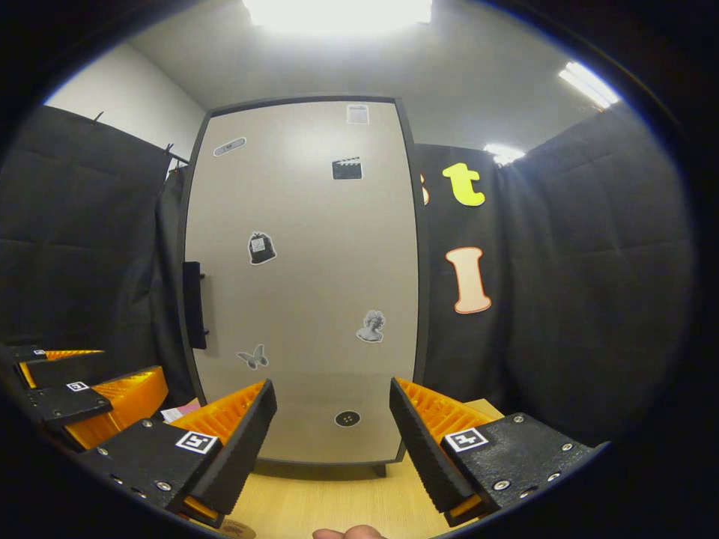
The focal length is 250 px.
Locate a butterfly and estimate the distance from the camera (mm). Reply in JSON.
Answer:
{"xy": [253, 357], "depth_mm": 300}

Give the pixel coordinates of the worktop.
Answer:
[330,509]

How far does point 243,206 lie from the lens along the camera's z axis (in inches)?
12.19

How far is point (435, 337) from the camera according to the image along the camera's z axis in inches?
40.69

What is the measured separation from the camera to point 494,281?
2.833 feet

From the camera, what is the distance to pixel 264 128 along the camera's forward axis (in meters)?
0.32

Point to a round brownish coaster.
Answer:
(238, 531)

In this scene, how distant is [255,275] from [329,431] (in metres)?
0.31

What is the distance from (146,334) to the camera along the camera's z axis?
0.64 m

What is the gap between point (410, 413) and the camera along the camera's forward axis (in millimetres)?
101

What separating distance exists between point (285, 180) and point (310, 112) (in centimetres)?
16.1

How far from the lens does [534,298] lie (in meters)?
0.67

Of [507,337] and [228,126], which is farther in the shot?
[507,337]

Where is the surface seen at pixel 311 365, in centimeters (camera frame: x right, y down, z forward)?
(-6.4, 15.4, 30.8)

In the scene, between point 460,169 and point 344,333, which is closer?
point 344,333

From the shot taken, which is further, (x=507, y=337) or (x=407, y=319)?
(x=507, y=337)

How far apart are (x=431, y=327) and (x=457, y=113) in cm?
206.6

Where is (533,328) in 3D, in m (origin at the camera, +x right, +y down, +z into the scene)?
(0.608, 0.219, 0.643)

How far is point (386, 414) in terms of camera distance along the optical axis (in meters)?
0.31

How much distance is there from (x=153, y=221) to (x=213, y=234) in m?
0.98
